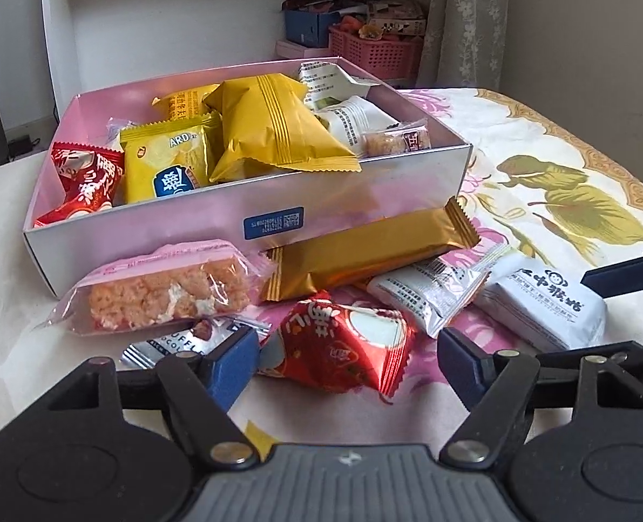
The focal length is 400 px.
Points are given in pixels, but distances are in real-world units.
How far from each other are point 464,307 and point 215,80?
27.6 cm

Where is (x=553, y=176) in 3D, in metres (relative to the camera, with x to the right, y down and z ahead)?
(0.204, -0.073, 0.307)

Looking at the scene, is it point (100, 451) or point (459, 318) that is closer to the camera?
point (100, 451)

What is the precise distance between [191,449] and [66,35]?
988 mm

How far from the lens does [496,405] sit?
0.073 meters

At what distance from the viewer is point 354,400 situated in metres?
0.155

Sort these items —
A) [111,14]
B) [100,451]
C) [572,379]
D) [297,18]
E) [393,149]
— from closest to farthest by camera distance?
[100,451], [572,379], [393,149], [111,14], [297,18]

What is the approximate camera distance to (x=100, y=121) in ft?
0.974

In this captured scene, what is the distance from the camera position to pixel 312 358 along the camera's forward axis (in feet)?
0.470

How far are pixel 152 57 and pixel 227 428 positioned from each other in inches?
47.20

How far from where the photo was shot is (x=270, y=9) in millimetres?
1039

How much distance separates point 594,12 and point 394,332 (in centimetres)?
93.3

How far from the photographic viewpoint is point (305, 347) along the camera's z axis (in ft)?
0.474

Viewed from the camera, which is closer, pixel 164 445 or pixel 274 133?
pixel 164 445

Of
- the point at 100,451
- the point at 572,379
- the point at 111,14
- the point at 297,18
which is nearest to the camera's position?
the point at 100,451

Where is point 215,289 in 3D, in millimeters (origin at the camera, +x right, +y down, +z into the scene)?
(-43, 12, 161)

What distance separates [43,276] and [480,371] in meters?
0.195

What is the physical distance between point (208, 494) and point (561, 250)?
0.253 m

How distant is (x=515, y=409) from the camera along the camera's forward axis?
7.0cm

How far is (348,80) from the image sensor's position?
28.6 centimetres

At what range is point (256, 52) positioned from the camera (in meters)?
1.125

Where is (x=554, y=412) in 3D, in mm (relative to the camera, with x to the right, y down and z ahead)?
(100, 68, 145)

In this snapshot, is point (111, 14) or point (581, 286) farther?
point (111, 14)
